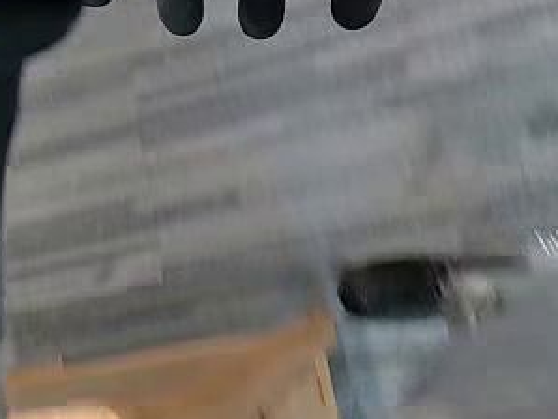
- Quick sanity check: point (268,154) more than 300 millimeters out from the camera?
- yes
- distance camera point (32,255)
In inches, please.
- 29.8 inches
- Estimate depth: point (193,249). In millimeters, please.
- 695 millimeters
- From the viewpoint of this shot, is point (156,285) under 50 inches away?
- yes
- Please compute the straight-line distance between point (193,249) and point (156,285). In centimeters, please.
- 6.9 centimeters
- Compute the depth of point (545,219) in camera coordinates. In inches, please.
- 24.0 inches
